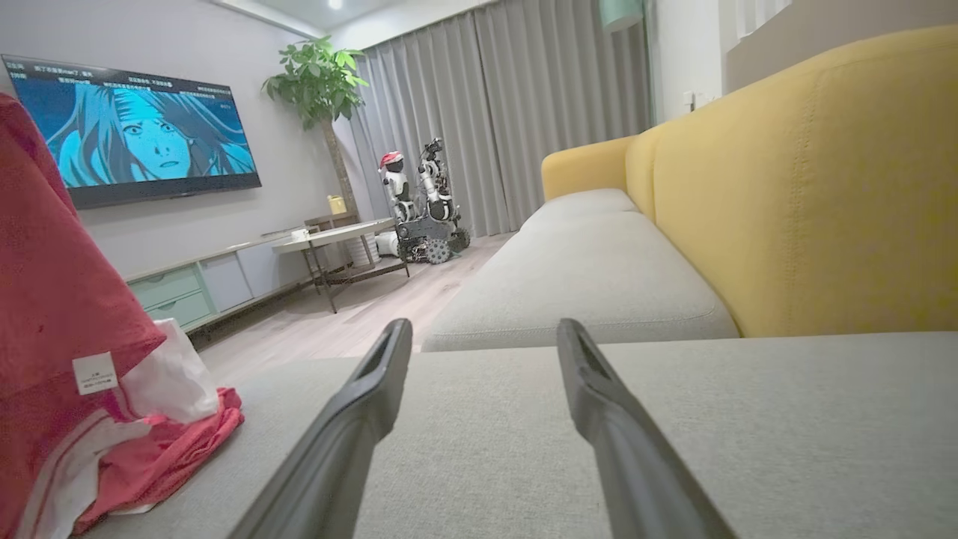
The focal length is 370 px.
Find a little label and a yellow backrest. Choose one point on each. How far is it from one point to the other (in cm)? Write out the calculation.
Little label: pixel (96, 372), depth ≈ 31.3 cm
Yellow backrest: pixel (785, 187), depth ≈ 46.4 cm
Difference across the image ≈ 76.1 cm
Depth difference = 46.4 - 31.3 = 15.1 cm
Distance = sqrt(difference across the image^2 + depth difference^2) = sqrt(76.1^2 + 15.1^2) = 77.6 cm
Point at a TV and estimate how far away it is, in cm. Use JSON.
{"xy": [143, 135], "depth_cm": 205.7}
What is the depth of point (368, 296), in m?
2.47
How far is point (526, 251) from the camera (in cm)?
109.4
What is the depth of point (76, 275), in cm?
30.3
